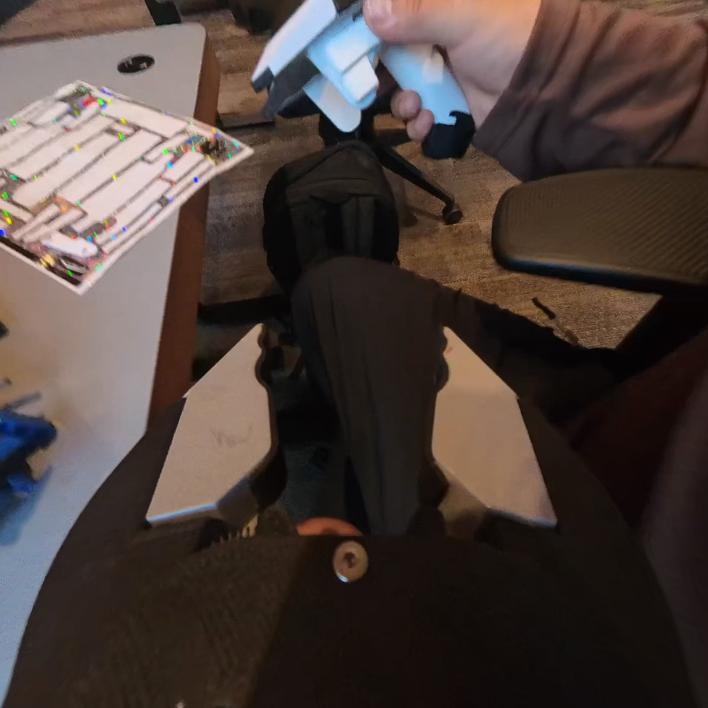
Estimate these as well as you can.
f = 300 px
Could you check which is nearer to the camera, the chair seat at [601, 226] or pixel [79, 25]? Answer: The chair seat at [601, 226]
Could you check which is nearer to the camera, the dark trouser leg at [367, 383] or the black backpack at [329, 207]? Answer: The dark trouser leg
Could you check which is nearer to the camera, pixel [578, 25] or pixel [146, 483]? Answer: Pixel [146, 483]
